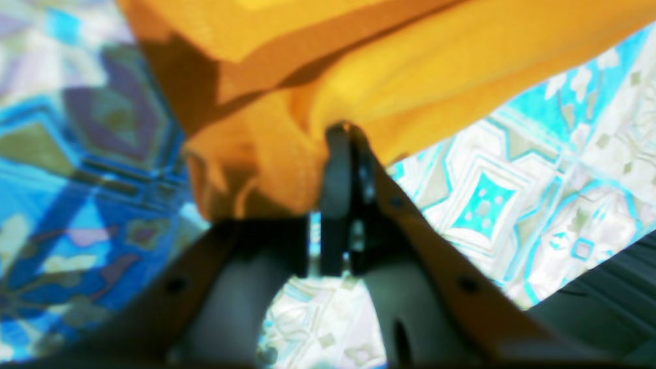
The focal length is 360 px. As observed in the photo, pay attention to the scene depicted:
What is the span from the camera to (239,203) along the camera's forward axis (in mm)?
88

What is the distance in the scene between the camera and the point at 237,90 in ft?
0.368

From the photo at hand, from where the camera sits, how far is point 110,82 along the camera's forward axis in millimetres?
109

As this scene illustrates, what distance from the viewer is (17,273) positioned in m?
0.123

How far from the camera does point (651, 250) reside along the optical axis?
286mm

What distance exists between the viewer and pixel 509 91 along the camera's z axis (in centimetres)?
14.4

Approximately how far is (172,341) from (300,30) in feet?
0.310

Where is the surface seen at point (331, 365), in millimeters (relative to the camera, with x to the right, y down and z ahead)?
(2, 91, 181)

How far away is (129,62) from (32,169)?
47mm

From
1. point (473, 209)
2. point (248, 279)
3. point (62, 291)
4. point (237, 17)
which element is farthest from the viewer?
point (473, 209)

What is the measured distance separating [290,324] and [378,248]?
92 millimetres

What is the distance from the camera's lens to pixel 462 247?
0.593ft

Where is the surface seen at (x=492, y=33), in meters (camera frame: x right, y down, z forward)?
(0.060, -0.055, 0.127)

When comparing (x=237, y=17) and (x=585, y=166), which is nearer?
(x=237, y=17)

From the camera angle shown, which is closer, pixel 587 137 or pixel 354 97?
pixel 354 97

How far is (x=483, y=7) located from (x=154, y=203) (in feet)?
0.448

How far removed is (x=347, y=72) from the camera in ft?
0.377

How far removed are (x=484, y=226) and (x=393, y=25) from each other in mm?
112

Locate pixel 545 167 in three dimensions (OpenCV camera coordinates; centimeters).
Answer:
(11.0, -0.9, 17.8)

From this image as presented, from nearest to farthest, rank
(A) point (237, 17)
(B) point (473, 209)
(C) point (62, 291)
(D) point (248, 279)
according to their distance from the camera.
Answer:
(D) point (248, 279) → (A) point (237, 17) → (C) point (62, 291) → (B) point (473, 209)

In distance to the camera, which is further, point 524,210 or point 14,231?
point 524,210

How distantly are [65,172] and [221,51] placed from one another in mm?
65

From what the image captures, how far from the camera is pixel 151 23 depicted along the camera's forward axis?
0.104m
